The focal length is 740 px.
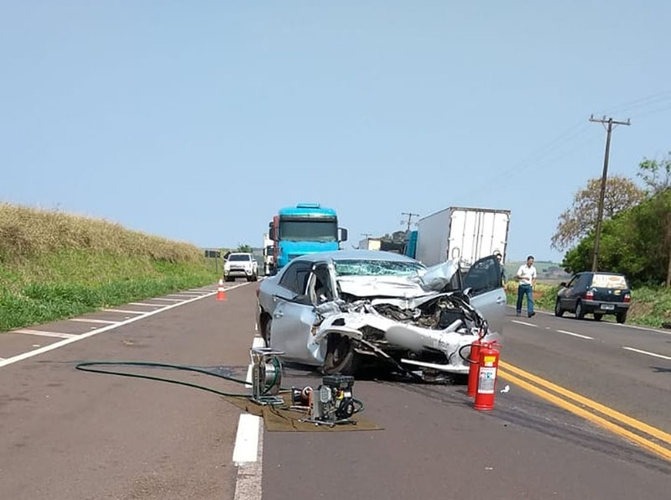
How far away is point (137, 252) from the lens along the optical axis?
43.2 m

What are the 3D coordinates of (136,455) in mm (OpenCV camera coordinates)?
(-1475, 1525, 5492)

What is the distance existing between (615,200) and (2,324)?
67.0 meters

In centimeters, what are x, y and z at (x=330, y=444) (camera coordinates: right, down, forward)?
(-4, 158, 602)

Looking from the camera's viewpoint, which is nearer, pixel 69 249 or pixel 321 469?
pixel 321 469

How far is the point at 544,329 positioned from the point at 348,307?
1114 centimetres

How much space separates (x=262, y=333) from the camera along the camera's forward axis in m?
11.7

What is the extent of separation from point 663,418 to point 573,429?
56.9 inches

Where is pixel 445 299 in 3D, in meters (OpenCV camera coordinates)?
(1.37, 0.61, 9.24)

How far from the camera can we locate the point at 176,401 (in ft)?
24.7

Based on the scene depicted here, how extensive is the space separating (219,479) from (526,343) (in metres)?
10.6

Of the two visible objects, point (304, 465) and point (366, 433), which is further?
point (366, 433)

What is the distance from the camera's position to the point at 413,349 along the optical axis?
28.2 feet

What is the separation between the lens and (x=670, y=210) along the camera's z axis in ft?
135

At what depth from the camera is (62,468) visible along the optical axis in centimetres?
512

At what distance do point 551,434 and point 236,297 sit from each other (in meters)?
21.8

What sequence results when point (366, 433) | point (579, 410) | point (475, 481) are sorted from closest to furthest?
point (475, 481) → point (366, 433) → point (579, 410)

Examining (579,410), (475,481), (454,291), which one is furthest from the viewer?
(454,291)

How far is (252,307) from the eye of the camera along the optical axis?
22.0 m

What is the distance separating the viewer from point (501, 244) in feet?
90.7

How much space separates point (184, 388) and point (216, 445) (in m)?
2.45

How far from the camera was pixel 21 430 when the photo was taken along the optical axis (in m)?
6.11

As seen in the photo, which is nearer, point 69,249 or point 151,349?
point 151,349
